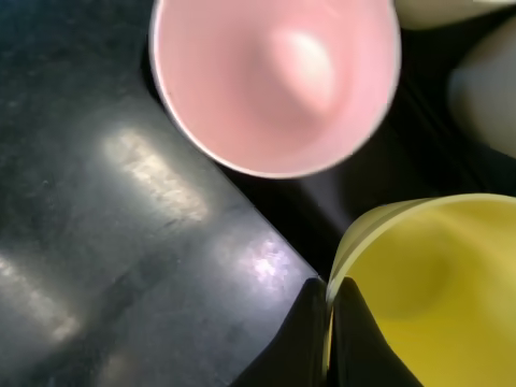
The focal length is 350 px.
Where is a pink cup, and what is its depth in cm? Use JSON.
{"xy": [276, 69], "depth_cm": 18.1}
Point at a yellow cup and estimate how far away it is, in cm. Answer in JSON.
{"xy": [488, 285], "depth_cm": 13.0}
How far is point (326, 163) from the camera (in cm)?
12.1
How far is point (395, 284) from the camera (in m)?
0.15
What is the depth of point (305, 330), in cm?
7.0
